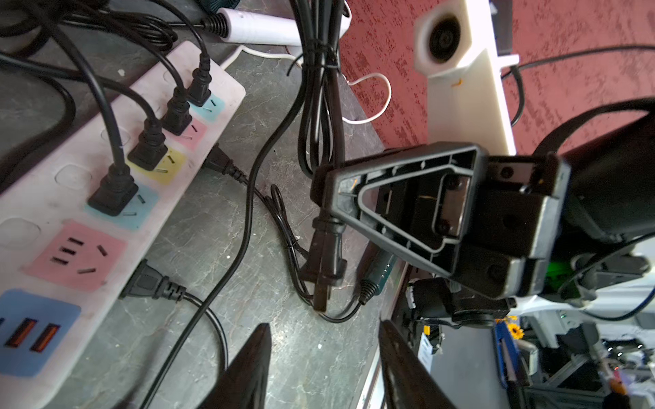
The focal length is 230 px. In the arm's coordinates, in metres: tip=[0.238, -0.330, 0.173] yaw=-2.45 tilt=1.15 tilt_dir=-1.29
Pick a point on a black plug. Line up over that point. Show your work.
Black plug: pixel (324, 262)
Spot straight below the gripper: (202, 338)
Offset right in the picture: about -0.009 m (measured in the arm's xy plane; from this camera angle, the point appears right of the landing spot)
Offset up in the picture: about 0.024 m
Picture right, in the arm's axes = (cos(yaw), sin(yaw)) = (cos(-2.45), sin(-2.45)) = (-0.770, -0.638)
Picture up, in the arm's axes = (-sin(yaw), cos(yaw)) = (0.638, -0.770)
Move = offset right * picture right + offset up * picture up = -0.009 * (-0.770, -0.638) + 0.024 * (0.638, -0.770) = (0.022, -0.013) m
Target = tip + move = (0.238, -0.330) + (0.022, -0.013) = (0.260, -0.343) m
Length of the move = sqrt(0.022^2 + (-0.013)^2) = 0.026 m
Lined up before the move (within 0.02 m)? 0.026 >= 0.02, so no
